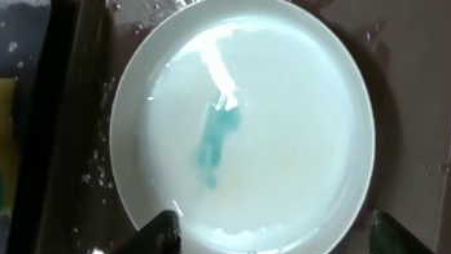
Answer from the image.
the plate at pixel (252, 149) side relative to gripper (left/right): left
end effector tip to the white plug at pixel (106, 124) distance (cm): not in this picture
